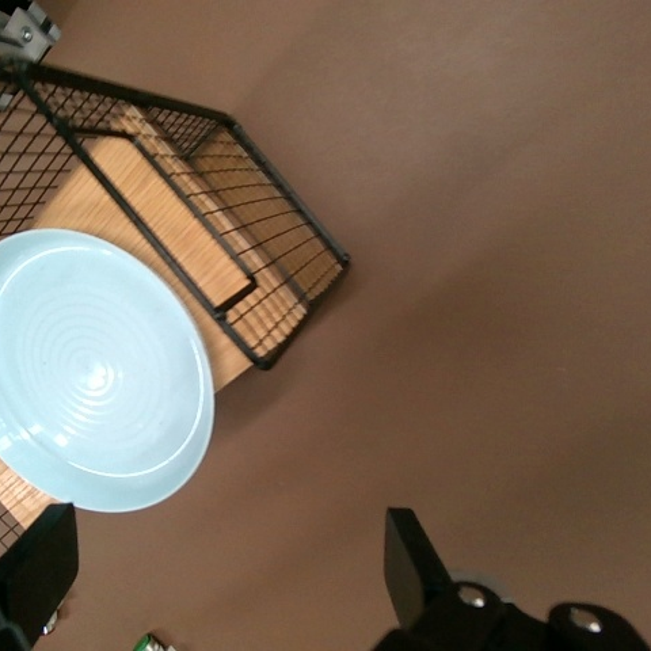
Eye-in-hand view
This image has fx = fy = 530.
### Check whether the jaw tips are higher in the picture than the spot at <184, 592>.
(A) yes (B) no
A

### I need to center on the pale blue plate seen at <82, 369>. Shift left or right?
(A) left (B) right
A

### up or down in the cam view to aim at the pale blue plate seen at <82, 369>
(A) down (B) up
B

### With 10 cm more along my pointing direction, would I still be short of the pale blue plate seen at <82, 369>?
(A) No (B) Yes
B

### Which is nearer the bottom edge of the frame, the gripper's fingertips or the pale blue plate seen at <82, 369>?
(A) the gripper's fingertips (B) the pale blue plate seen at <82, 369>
A

